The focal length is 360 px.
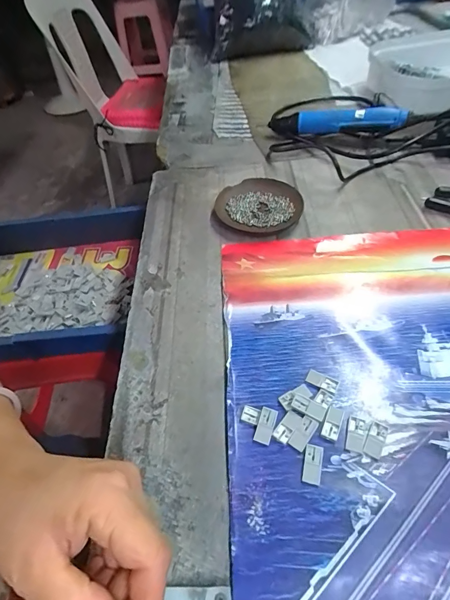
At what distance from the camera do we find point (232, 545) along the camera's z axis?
0.25 meters

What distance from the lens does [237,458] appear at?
287mm

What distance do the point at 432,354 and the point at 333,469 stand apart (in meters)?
0.15

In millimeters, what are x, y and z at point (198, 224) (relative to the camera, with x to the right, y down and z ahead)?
(-37, -103, 488)

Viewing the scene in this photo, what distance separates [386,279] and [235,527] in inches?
11.30

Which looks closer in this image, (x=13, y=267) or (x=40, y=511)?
(x=40, y=511)

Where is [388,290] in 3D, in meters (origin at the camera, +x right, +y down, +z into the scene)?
(0.176, -0.010, 0.385)

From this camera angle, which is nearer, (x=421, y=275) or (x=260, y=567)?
(x=260, y=567)

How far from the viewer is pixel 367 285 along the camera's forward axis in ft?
1.27

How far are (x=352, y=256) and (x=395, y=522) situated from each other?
0.891 ft

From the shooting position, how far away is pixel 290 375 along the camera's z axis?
13.07 inches

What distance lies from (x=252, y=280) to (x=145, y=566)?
11.43 inches

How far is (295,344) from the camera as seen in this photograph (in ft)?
1.16

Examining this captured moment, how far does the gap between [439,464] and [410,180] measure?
397 millimetres

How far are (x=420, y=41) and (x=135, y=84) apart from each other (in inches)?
49.17

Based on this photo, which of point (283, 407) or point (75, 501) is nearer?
point (75, 501)

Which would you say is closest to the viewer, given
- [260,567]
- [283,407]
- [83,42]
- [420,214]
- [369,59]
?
[260,567]

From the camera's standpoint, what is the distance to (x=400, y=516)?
25.6 cm

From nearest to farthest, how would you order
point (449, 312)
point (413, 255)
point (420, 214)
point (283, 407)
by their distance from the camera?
point (283, 407) → point (449, 312) → point (413, 255) → point (420, 214)

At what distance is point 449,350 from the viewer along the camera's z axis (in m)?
0.34

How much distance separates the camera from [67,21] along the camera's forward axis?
1.31 m

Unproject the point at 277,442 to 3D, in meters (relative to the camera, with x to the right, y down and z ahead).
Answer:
(0.043, 0.116, 0.292)

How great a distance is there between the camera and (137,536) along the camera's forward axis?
0.17 metres
